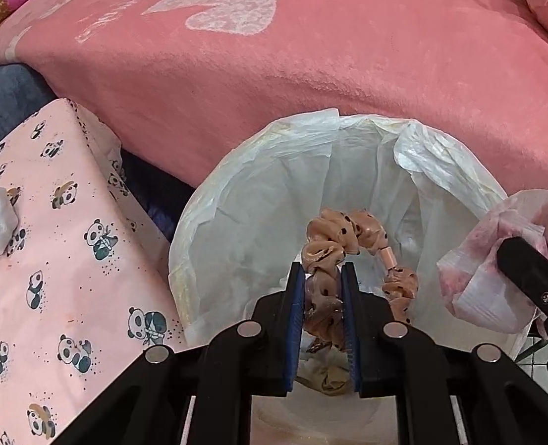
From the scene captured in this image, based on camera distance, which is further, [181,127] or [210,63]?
[181,127]

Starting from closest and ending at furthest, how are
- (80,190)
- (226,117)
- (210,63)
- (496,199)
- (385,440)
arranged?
1. (385,440)
2. (496,199)
3. (80,190)
4. (210,63)
5. (226,117)

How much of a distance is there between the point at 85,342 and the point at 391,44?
0.380 meters

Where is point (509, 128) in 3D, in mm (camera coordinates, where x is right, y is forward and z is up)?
(209, 204, 82)

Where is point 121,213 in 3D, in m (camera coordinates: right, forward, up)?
(-0.133, 0.242, 0.005)

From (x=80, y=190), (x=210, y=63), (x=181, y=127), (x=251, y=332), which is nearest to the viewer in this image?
(x=251, y=332)

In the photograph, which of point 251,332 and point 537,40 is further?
point 537,40

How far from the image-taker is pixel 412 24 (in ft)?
0.934

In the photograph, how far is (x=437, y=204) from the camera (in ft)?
0.782

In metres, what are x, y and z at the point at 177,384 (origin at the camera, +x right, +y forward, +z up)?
(-0.027, 0.070, -0.043)

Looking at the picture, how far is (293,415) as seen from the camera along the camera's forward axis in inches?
5.59

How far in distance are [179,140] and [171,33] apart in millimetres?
145

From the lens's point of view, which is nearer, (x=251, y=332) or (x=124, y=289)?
(x=251, y=332)

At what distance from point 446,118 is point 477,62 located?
114mm

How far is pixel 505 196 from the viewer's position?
0.610 feet

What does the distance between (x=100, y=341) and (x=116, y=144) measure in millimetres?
403

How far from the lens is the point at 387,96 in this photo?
234 millimetres

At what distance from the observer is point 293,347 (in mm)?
79

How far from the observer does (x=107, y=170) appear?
1.143 ft

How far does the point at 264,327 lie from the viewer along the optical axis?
8.3cm

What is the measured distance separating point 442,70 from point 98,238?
1.125 feet

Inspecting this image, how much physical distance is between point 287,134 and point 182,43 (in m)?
0.173

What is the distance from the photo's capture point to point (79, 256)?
20.6 centimetres
